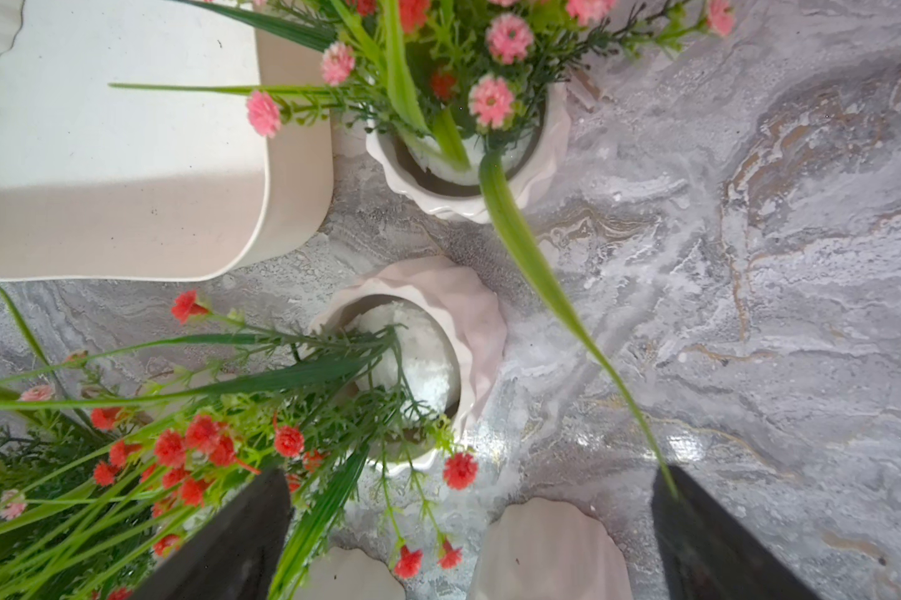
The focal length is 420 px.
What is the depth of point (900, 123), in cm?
20.3
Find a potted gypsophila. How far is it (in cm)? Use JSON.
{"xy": [4, 544], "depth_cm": 16.0}
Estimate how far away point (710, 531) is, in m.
0.073
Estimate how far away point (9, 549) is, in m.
0.161
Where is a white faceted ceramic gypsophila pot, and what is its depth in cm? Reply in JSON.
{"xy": [449, 311], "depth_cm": 18.3}
